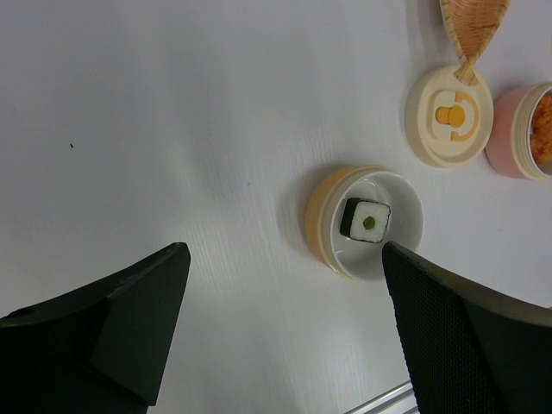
Please verify whether the lens is less than 20 cm from pixel column 133, row 80. (Y/N) N
How far off is pixel column 327, row 398 from whoever took this picture? Round it. About 39 cm from the camera.
Distance of pixel column 238, row 326 relative to pixel column 284, row 172? Round it. About 16 cm, straight-line.
